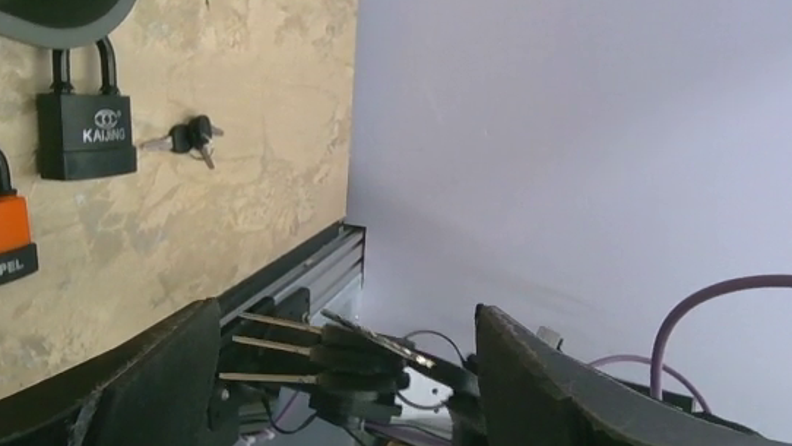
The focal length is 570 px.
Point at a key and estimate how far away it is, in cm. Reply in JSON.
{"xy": [177, 142], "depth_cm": 42.1}
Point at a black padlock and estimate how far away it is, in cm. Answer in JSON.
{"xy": [85, 129], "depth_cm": 31.3}
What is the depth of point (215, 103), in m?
0.464
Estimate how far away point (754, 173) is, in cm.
65.4
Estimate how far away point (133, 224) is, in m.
0.396
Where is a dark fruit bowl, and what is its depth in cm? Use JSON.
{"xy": [56, 5], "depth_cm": 27.0}
